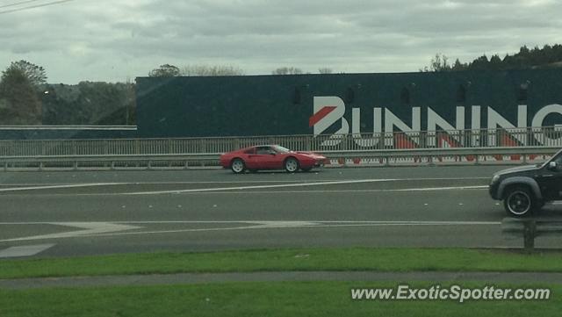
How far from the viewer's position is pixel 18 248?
56.6 feet

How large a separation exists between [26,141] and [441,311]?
119ft

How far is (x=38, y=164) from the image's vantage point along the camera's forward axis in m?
41.8

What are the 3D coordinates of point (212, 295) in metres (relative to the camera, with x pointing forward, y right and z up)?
(10.73, -0.82, -1.62)

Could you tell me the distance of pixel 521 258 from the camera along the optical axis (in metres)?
13.3

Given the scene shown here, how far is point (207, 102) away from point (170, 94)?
7.14 feet

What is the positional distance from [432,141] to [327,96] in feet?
35.1

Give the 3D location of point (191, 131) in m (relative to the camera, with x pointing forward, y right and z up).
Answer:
(51.28, -5.05, 1.54)

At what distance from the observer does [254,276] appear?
12453mm

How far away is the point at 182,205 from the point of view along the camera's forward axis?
2384cm

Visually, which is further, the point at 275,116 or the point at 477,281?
the point at 275,116

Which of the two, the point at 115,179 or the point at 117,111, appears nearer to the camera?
the point at 115,179

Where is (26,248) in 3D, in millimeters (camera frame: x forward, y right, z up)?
(17203, -4832, -1703)

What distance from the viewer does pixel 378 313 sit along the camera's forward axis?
935cm

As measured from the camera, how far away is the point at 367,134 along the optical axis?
4034cm

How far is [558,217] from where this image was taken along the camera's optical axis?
62.6 feet

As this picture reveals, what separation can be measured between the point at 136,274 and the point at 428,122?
3722cm

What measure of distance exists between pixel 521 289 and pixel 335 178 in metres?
20.9

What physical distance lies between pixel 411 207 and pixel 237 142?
2015 centimetres

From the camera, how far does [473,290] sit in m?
10.6

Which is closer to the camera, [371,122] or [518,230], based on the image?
[518,230]

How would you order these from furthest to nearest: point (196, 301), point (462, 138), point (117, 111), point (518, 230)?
point (117, 111), point (462, 138), point (518, 230), point (196, 301)

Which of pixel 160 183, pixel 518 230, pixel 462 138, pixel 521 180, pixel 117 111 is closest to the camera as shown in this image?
pixel 518 230
